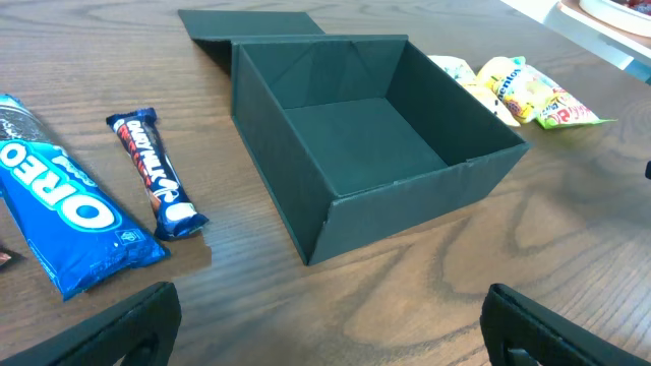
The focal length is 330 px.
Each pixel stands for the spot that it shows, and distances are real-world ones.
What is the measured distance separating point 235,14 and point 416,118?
0.316 m

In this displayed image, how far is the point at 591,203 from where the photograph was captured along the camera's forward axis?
377 mm

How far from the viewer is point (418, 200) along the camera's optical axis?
244 millimetres

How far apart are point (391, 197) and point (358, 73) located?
20.0 cm

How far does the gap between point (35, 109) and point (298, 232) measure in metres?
0.258

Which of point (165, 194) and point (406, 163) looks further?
point (406, 163)

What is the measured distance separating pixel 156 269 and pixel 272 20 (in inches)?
16.49

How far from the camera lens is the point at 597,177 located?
1.373 feet

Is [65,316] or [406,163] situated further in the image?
[406,163]

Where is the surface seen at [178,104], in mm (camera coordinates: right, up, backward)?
(-150, 80, -330)

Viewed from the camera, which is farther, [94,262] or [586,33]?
[586,33]

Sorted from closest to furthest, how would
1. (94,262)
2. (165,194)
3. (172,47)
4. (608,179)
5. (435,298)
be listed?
(94,262)
(165,194)
(435,298)
(172,47)
(608,179)

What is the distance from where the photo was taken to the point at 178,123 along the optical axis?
31.2 centimetres

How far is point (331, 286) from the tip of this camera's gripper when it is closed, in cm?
14.8

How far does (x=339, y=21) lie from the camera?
1.834 ft

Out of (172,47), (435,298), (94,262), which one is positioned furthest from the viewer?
(172,47)

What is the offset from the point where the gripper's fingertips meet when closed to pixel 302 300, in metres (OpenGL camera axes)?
(-0.016, -0.047, -0.131)

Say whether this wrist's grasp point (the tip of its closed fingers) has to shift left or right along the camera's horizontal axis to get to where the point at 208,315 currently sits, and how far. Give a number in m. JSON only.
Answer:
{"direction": "left", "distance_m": 0.074}

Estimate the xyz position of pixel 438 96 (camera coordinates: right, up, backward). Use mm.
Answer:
(117, 93, -349)

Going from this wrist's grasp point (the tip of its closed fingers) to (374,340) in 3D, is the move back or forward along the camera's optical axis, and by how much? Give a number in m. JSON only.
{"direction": "forward", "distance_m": 0.124}

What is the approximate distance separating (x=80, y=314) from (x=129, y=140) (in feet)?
0.418

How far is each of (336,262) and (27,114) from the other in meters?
0.250

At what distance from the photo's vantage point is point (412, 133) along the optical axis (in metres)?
0.383

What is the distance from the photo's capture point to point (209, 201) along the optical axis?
262mm

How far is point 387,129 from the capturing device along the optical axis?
37.6cm

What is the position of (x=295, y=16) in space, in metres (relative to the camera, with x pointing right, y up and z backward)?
(-0.053, 0.271, -0.533)

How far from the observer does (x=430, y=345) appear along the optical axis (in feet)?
0.740
